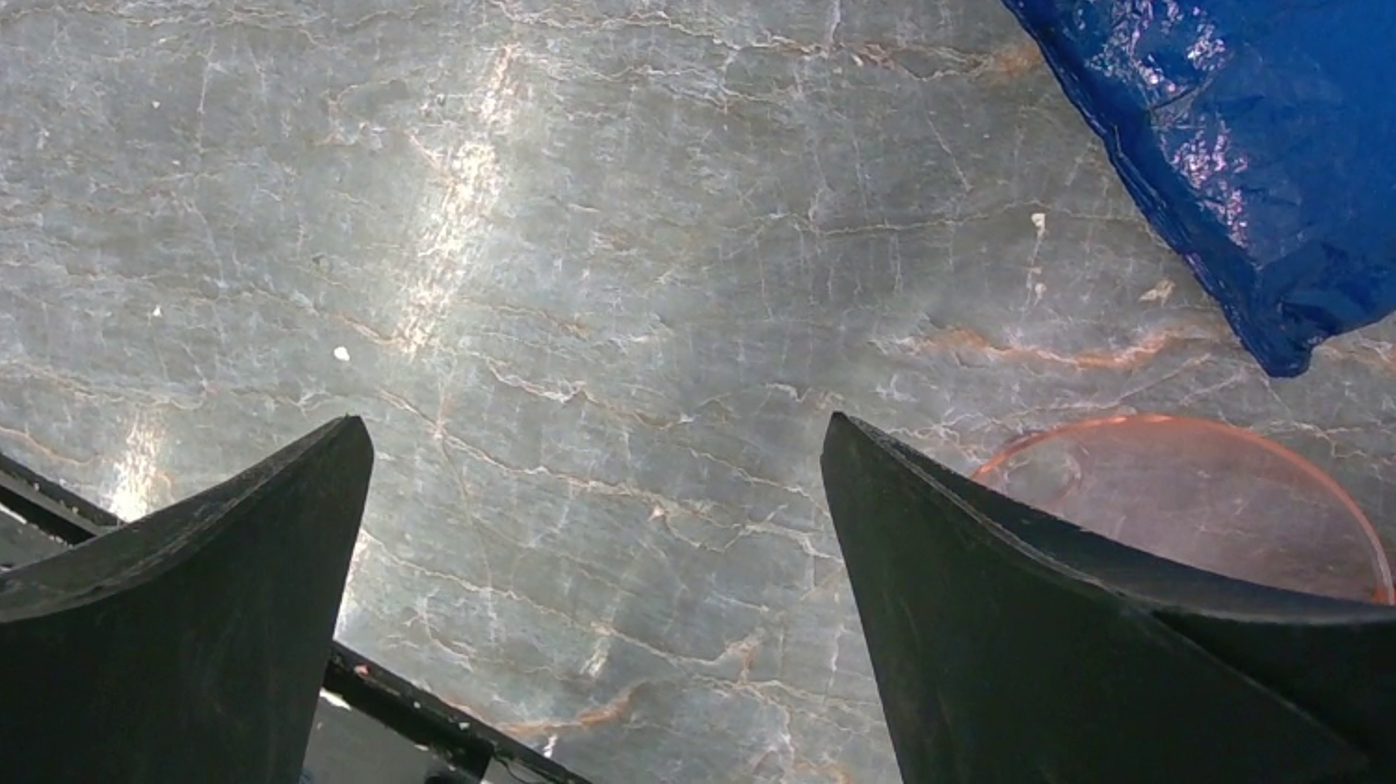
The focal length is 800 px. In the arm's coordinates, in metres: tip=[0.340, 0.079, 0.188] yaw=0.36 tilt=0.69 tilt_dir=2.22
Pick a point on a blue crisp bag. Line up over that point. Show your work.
Blue crisp bag: at (1201, 2)
Going straight down, the gripper lands at: (700, 283)
Offset right in the image ~ 0.142 m
Offset up in the image ~ 0.091 m
Image right, in the arm's axes = (cos(yaw), sin(yaw)) = (cos(0.36), sin(0.36)) = (0.936, 0.352)
Image up, in the arm's axes = (-sin(yaw), cos(yaw)) = (-0.352, 0.936)
Move = offset right * image right + offset up * image up = 0.142 * (0.936, 0.352) + 0.091 * (-0.352, 0.936) = (0.101, 0.135) m
New position = tip + move = (0.340, 0.079) + (0.101, 0.135) = (0.441, 0.214) m
Length of the move = sqrt(0.101**2 + 0.135**2) = 0.169 m
Lined up already (within 0.02 m)? 0.169 >= 0.02, so no
